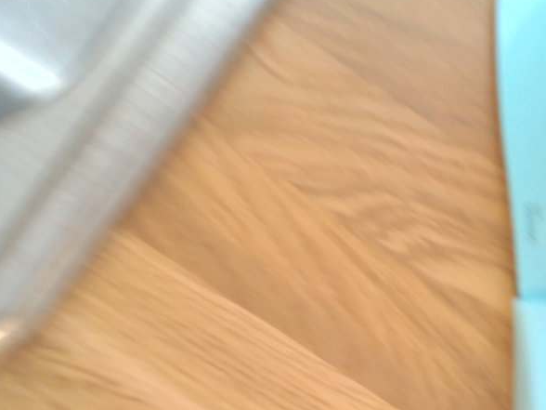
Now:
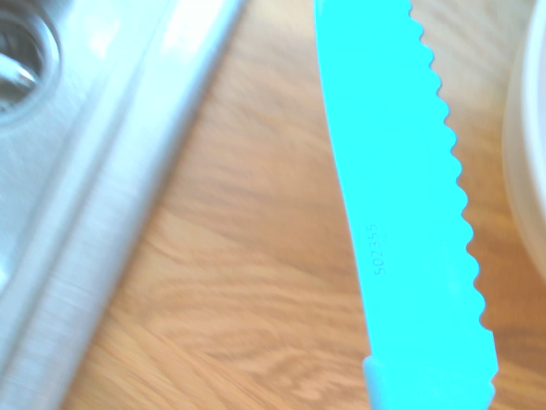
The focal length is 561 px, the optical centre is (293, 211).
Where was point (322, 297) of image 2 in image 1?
[433, 146]
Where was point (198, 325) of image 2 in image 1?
[290, 152]
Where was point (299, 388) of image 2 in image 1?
[386, 237]
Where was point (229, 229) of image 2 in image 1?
[344, 49]
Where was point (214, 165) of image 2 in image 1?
out of view
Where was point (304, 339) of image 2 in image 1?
[402, 189]
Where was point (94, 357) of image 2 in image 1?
[173, 165]
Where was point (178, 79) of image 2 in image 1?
out of view
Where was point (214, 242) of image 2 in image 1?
[323, 61]
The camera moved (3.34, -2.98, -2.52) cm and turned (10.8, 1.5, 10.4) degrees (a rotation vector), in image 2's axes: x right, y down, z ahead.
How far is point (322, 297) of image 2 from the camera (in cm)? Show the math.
Match in image 1: (433, 146)
Lens distortion: small
With the camera's turn undone = (433, 146) rotated by (-10.8, -1.5, -10.4) degrees = (412, 229)
Disparity in x = 412 − 322 = 90 px
Pixels from centre = 412 − 293 = 119 px
Depth = (focal length × move right − pixels from centre × move ahead) ÷ disparity = (561 × 3.34 − 119 × (-2.52)) ÷ 90 = (1873.74 − (-299.88)) ÷ 90 = 2173.62 ÷ 90 = 24.2 cm
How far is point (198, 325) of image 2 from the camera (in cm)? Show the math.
Match in image 1: (290, 152)
Lens distortion: small
With the camera's turn undone = (290, 152) rotated by (-10.8, -1.5, -10.4) degrees = (274, 260)
Disparity in x = 274 − 198 = 76 px
Pixels from centre = 274 − 293 = -19 px
Depth = (focal length × move right − pixels from centre × move ahead) ÷ disparity = (561 × 3.34 − (-19) × (-2.52)) ÷ 76 = (1873.74 − 47.88) ÷ 76 = 1825.86 ÷ 76 = 24.0 cm
